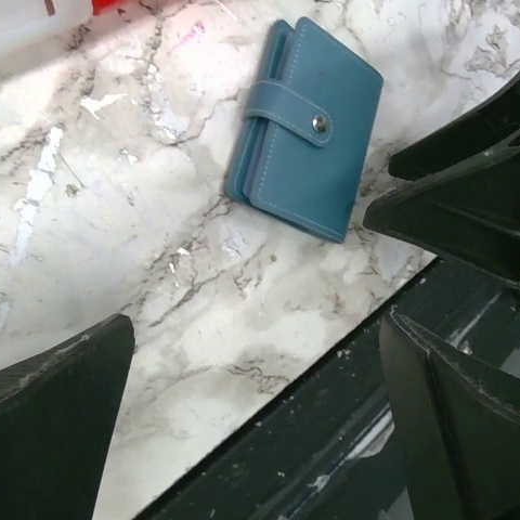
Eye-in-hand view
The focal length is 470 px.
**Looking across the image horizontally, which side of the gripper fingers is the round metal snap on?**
right

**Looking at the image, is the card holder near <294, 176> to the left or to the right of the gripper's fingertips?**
right

